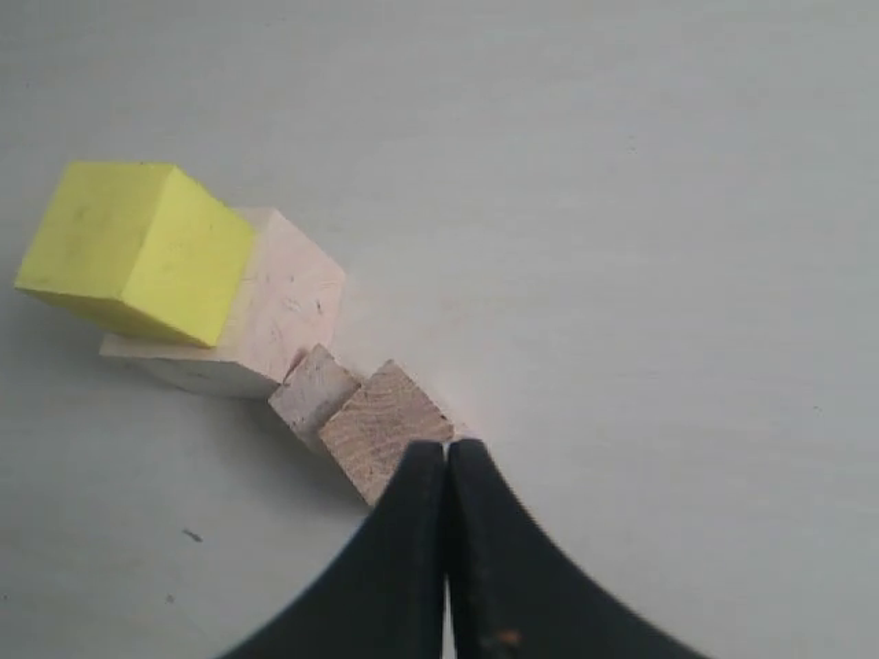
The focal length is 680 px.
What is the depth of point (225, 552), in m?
0.357
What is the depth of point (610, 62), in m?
0.391
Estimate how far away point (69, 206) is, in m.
0.290
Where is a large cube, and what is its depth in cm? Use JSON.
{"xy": [135, 250], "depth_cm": 26.5}
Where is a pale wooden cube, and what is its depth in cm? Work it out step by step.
Location: (316, 390)
Edges: (293, 428), (347, 370)
Span in the image = sqrt((347 - 293)^2 + (428 - 370)^2) = 79 px
True span ≈ 3.8 cm
Depth = focal length * true span / span in the image = 680 * 3.8 / 79 = 32.7 cm
